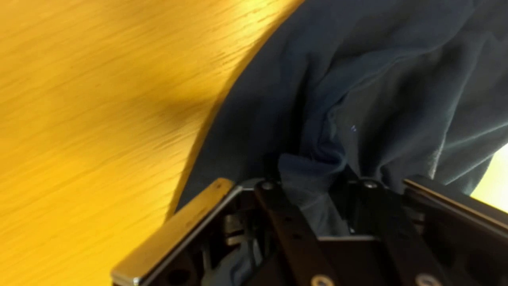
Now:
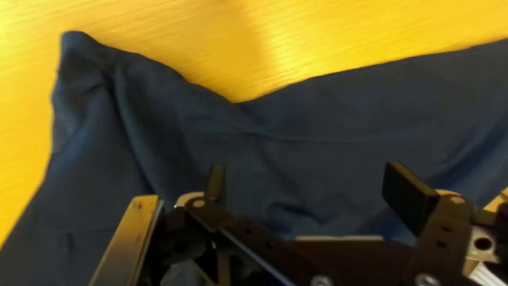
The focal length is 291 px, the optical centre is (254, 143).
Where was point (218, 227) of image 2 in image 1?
on the gripper
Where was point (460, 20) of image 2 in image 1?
out of view
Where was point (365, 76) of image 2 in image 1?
out of view
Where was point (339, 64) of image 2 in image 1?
out of view
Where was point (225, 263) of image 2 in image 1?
on the gripper
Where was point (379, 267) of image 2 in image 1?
on the gripper
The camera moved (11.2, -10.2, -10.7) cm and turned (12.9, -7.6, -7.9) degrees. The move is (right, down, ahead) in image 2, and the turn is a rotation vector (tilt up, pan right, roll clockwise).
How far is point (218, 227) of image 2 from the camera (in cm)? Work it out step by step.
In image 1: it moves with the camera, so can't triangulate
Estimated depth ≈ 9.7 cm
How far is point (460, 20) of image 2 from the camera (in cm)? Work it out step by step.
In image 1: out of view, so can't triangulate
Estimated depth ≈ 26.6 cm
